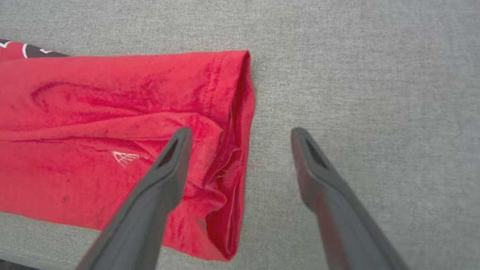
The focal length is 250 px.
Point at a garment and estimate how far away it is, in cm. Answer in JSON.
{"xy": [43, 129], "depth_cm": 17.7}
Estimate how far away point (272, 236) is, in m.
0.16
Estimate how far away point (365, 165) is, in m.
0.16
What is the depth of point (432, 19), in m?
0.17
